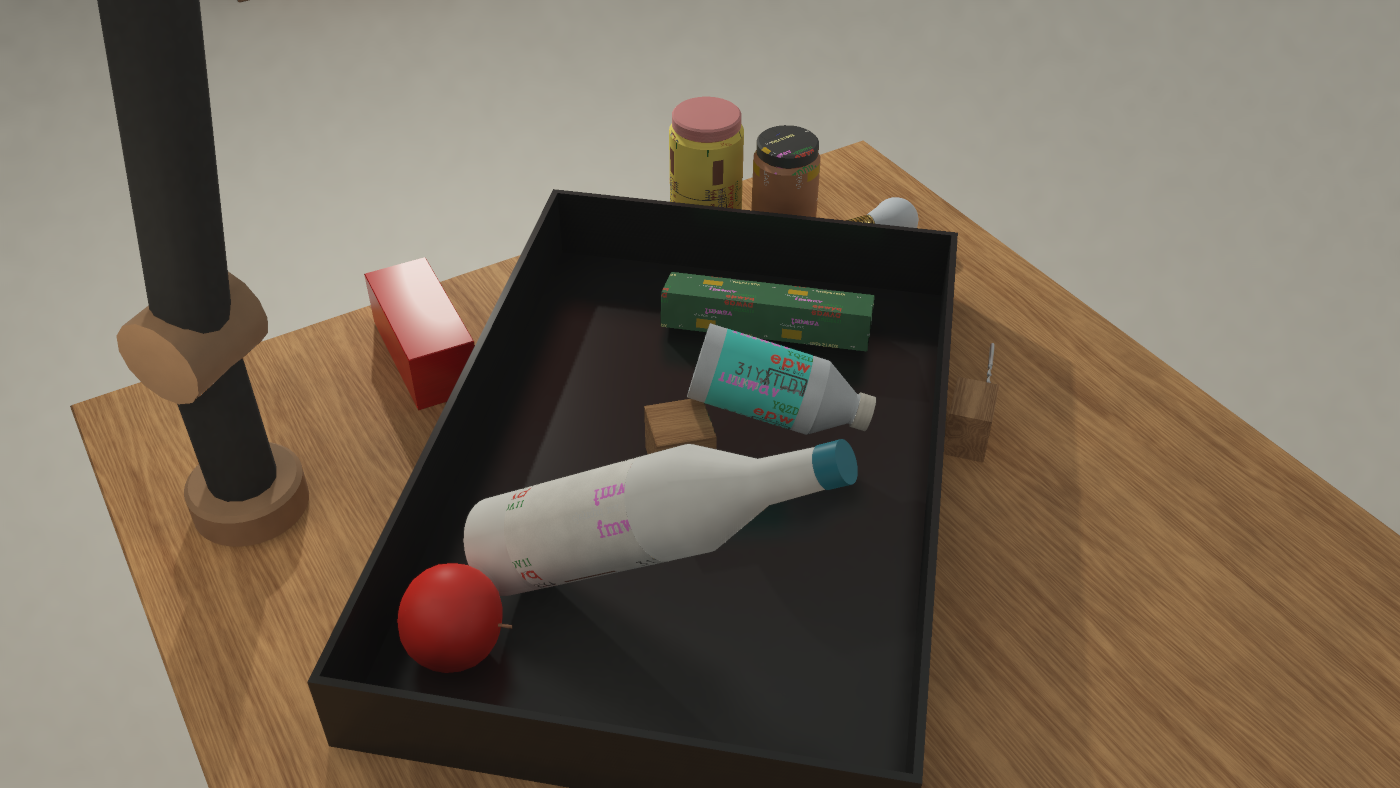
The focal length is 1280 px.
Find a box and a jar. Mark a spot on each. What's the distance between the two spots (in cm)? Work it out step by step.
Box: pixel (419, 329), depth ≈ 113.4 cm
Jar: pixel (706, 153), depth ≈ 127.6 cm
Difference across the image ≈ 31.4 cm
Depth difference = 127.6 - 113.4 = 14.2 cm
Total distance = sqrt(difference across the image^2 + depth difference^2) = sqrt(31.4^2 + 14.2^2) = 34.5 cm
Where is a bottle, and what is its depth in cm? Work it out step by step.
Location: (775, 384)
Edges: (698, 360), (872, 415)
Apparent size = sqrt((872 - 698)^2 + (415 - 360)^2) = 182 px
Physical size ≈ 15.1 cm
Depth = focal length * physical size / apparent size = 1280 * 15.1 / 182 = 106.2 cm
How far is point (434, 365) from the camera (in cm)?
111.9
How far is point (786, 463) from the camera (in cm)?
83.1
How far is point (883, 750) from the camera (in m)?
0.88
